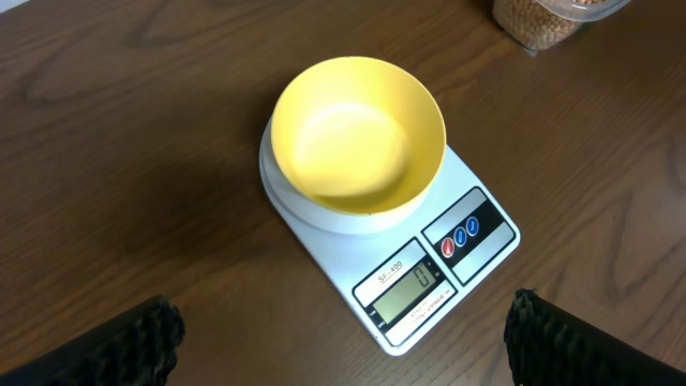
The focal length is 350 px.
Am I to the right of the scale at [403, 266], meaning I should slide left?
no
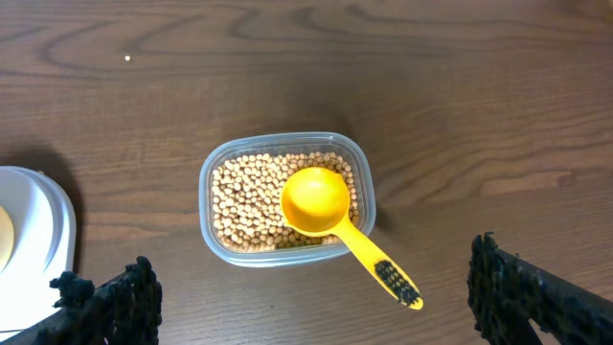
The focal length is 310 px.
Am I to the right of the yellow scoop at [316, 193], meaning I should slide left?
no
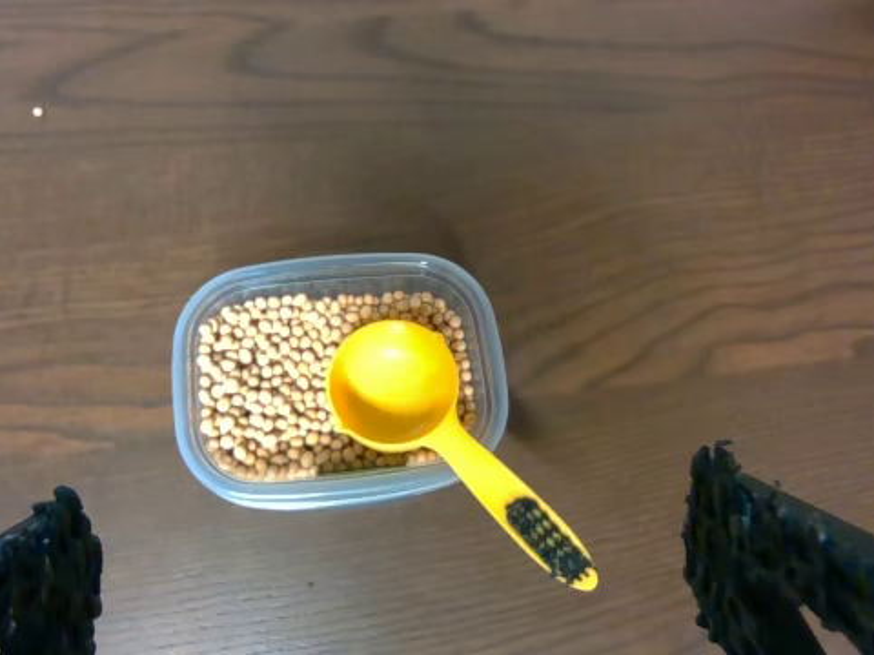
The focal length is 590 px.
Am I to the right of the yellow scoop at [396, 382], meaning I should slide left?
no
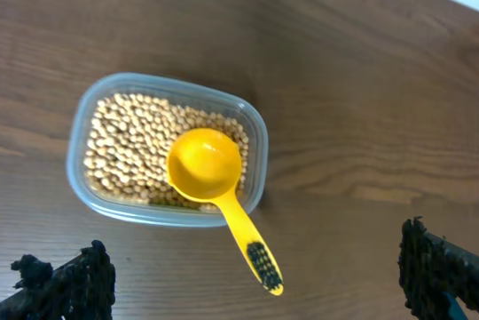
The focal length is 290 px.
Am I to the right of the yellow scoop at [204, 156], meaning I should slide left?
yes
